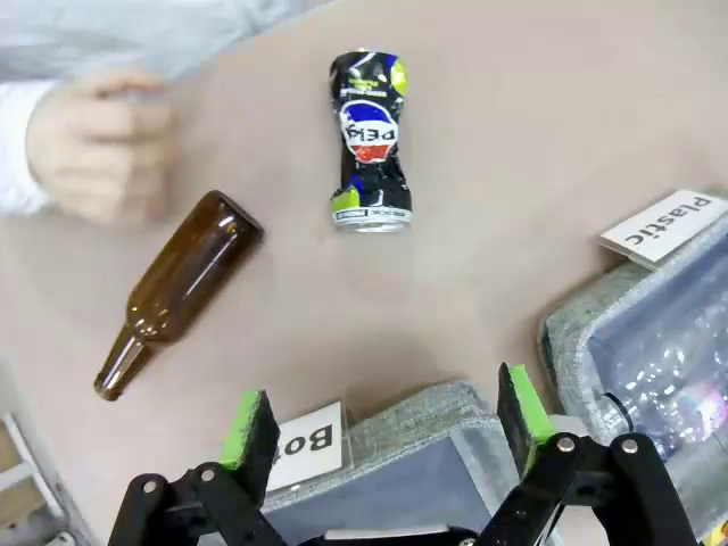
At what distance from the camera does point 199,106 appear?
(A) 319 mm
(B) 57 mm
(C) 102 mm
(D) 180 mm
A
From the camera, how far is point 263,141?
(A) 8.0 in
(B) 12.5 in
B
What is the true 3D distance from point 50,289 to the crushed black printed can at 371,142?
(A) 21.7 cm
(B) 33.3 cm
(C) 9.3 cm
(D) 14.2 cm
B
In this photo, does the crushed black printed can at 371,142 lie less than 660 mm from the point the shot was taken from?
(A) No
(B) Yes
B
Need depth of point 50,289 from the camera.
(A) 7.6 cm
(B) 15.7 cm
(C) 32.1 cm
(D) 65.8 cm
C
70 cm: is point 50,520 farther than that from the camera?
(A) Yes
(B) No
B
